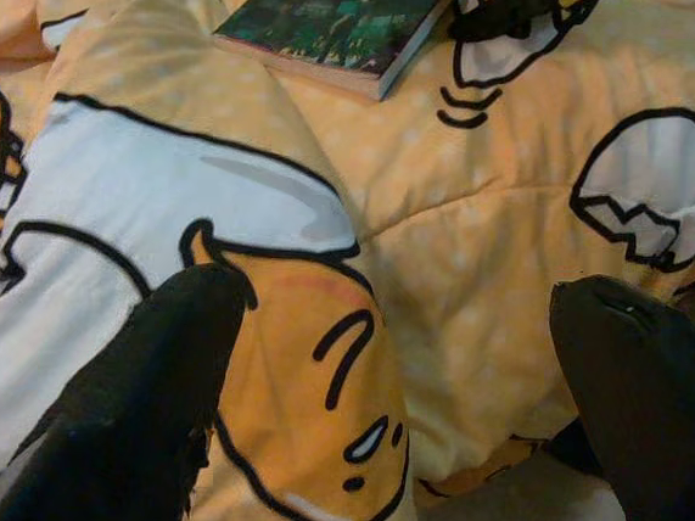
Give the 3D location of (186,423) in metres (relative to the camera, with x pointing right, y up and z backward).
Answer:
(-0.024, -0.024, -0.075)

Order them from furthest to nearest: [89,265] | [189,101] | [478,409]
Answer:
[478,409]
[189,101]
[89,265]

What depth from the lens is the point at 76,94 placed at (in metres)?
0.257

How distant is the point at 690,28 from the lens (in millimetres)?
299

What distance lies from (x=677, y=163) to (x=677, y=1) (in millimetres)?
106

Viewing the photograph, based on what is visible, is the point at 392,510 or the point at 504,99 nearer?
the point at 392,510

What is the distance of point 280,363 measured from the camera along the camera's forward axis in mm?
229

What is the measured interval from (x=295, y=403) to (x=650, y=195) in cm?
24.3

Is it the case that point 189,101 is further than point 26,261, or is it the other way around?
point 189,101

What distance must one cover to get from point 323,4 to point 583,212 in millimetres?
226

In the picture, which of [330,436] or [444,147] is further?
[444,147]

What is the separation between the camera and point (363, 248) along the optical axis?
275mm

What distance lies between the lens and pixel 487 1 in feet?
1.047

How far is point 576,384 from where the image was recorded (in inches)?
3.57

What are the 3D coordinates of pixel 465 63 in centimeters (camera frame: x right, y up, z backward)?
(7.4, 12.4, -31.1)

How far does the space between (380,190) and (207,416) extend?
0.215 meters

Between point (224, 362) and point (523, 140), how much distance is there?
25.2cm

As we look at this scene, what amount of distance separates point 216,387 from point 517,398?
28.8cm

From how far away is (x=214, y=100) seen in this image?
282 mm

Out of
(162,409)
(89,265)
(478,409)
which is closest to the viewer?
(162,409)

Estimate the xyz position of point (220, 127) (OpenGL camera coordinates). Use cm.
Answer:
(-6.8, 7.2, -26.7)

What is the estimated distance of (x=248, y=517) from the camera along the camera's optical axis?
232mm

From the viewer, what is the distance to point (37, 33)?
32.7cm
